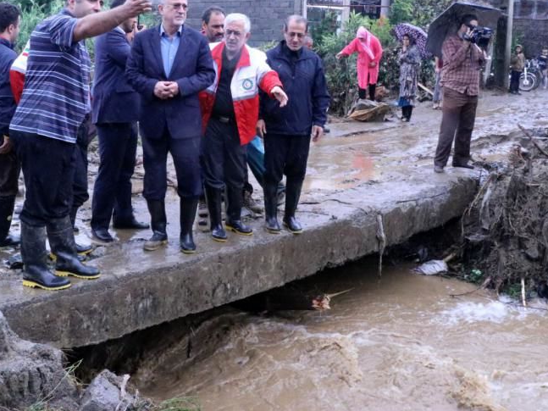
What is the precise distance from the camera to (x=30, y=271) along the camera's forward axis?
3874 mm

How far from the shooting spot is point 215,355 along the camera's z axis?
5.23 meters

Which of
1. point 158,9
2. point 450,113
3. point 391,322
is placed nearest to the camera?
point 158,9

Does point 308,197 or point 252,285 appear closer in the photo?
point 252,285

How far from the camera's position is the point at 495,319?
6023 millimetres

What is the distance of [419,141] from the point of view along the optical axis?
416 inches

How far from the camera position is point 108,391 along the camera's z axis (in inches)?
132

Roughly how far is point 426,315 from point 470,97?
2450mm

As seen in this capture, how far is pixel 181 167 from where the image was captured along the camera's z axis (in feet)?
14.5

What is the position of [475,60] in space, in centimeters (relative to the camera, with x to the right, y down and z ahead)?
(206, -149, 705)

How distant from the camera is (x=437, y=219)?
686 cm

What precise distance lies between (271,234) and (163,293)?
1.11 meters

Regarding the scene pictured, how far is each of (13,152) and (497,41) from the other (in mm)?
15293

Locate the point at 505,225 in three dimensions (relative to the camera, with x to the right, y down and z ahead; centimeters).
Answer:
(227, 20, 682)

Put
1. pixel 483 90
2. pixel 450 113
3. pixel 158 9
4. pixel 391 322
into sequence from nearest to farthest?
pixel 158 9
pixel 391 322
pixel 450 113
pixel 483 90

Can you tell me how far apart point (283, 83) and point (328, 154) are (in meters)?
4.49

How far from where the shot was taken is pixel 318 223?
5575mm

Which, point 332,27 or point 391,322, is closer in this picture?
point 391,322

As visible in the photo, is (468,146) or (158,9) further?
(468,146)

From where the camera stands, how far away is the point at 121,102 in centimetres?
461

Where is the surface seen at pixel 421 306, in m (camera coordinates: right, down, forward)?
(1.31, 0.90, 6.19)

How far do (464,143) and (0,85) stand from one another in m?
5.01

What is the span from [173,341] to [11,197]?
65.1 inches
